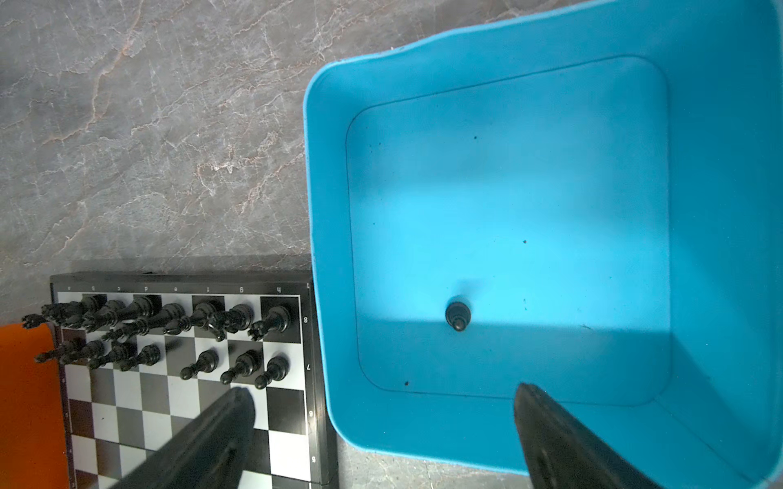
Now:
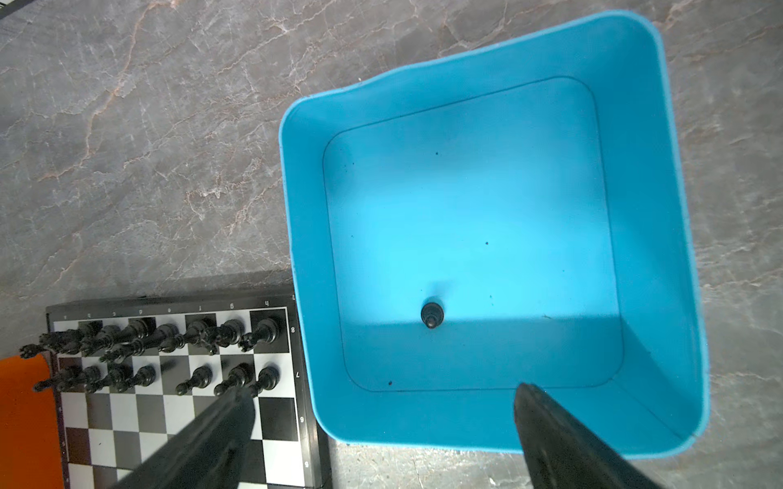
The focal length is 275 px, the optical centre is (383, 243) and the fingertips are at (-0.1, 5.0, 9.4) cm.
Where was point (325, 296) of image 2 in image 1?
[342, 287]
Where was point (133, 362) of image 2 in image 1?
[137, 340]
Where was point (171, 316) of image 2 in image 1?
[178, 295]
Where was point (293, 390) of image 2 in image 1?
[302, 383]
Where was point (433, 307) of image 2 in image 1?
[461, 308]
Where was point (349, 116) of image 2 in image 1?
[379, 89]
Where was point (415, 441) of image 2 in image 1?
[432, 453]
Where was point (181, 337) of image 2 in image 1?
[188, 319]
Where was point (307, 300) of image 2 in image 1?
[325, 291]
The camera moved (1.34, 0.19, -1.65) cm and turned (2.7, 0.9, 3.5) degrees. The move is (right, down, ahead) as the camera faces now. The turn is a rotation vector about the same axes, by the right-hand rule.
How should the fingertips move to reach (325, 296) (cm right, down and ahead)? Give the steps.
In image 1: (342, 287)
Lens distortion: small
Corrected for the turn = (342, 287) rotated by (-2.7, -0.9, -3.5) degrees = (340, 303)
Shift in x = 340 - 325 = 15 px
Pixels from centre = 340 - 383 = -43 px
Depth = (focal length × move right - pixels from centre × move ahead) / shift = (275 × 1.34 - (-43) × (-1.65)) / 15 = (368.5 - 70.95) / 15 = 297.55 / 15 = 19.8 cm
Right of the camera ≈ -4.2 cm
Down from the camera ≈ 3.6 cm
Offset = (right, down, depth) - fingertips = (-4.2, 3.6, 19.8) - (-0.1, 5.0, 9.4) = (-4.1, -1.4, 10.4) cm
If I closed now, would that point be between the fingertips? no
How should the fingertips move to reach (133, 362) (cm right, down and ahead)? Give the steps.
In image 1: (137, 340)
Lens distortion: small, but non-square pixels can throw off triangulation
Depth ≈ 24.2 cm
Right of the camera ≈ -22.1 cm
Down from the camera ≈ 9.9 cm
Offset = (right, down, depth) - fingertips = (-22.1, 9.9, 24.2) - (-0.1, 5.0, 9.4) = (-22.0, 4.9, 14.8) cm
If I closed now, would that point be between the fingertips? no
